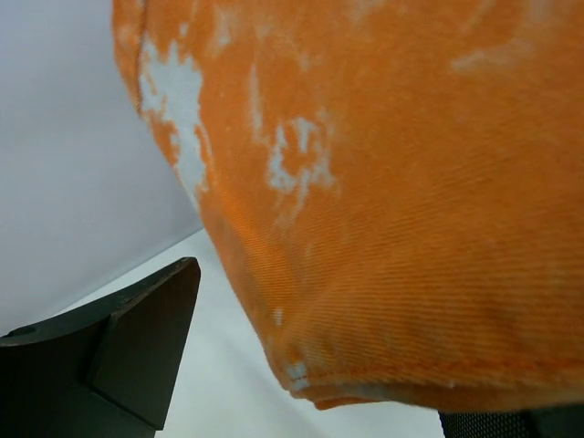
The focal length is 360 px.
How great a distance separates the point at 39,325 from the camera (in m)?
0.08

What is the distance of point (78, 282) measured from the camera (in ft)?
1.91

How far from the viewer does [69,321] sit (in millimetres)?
83

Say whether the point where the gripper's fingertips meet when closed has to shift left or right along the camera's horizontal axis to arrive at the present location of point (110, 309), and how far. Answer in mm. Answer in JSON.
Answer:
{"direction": "left", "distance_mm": 49}

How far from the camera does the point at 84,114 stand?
0.50 metres

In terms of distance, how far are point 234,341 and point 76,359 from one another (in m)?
0.43

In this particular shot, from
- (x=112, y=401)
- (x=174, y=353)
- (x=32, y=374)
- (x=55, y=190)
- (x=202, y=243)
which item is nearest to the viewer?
(x=32, y=374)

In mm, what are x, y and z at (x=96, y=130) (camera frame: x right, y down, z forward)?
(-294, -130, 518)

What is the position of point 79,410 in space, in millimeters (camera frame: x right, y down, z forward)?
(-45, 40, 74)

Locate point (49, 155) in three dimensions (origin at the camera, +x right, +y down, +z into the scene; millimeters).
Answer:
(-343, -89, 489)

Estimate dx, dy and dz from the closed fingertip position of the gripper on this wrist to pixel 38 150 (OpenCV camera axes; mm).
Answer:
(-351, -113, 329)

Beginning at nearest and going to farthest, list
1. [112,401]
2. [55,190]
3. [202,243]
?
[112,401] < [55,190] < [202,243]

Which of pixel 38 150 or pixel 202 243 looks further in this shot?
pixel 202 243

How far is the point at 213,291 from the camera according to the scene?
554mm

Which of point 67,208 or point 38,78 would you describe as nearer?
point 38,78

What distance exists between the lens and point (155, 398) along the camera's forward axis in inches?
4.25

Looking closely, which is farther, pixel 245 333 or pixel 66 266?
pixel 66 266

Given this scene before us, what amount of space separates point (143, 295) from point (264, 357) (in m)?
0.38

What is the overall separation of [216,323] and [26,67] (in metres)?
0.41

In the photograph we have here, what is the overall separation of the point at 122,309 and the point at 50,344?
26 millimetres

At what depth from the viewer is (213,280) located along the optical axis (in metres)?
0.57

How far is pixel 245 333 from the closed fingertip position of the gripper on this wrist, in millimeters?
370

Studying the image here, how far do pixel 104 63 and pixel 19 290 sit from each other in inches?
14.04

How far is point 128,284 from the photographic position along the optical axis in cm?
59.2

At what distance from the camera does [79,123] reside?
500 millimetres

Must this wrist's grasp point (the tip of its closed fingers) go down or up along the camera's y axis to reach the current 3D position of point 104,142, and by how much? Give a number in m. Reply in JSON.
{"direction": "up", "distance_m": 0.135}

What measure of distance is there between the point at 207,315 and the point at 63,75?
0.38 meters
